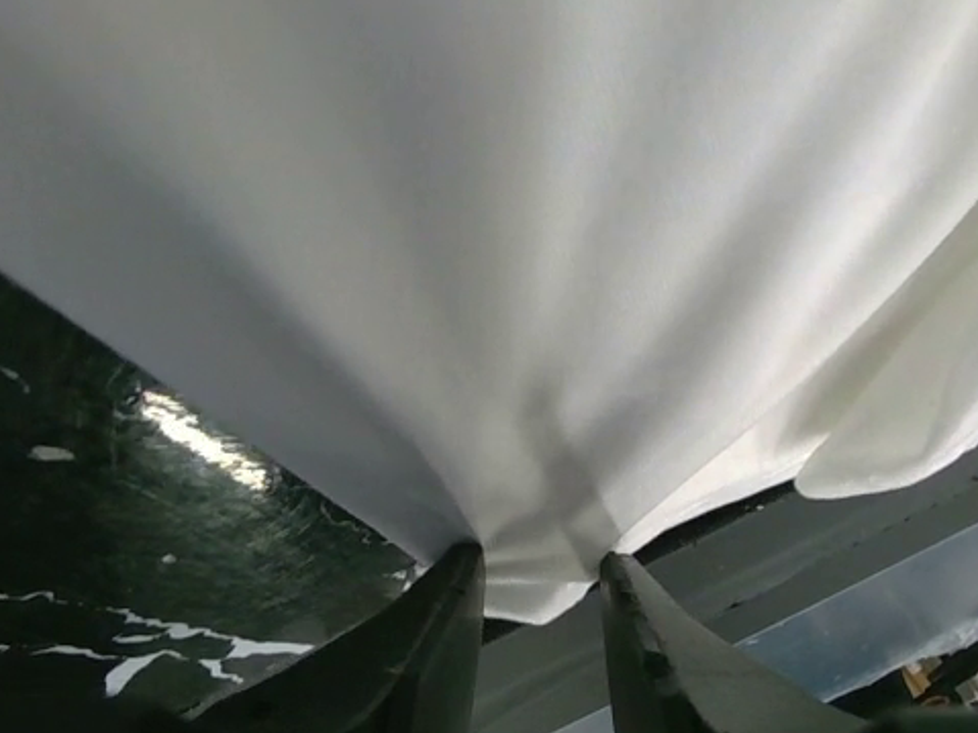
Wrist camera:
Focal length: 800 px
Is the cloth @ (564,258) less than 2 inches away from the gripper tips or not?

No.

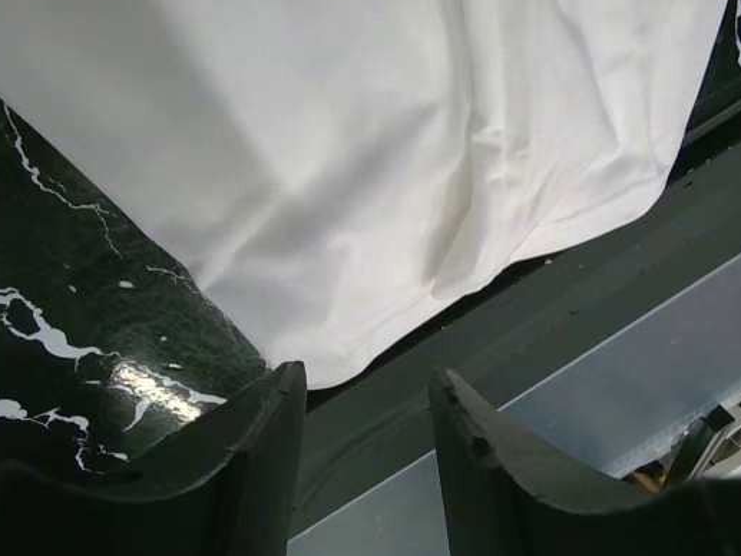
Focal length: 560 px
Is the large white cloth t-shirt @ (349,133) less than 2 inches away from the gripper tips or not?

No.

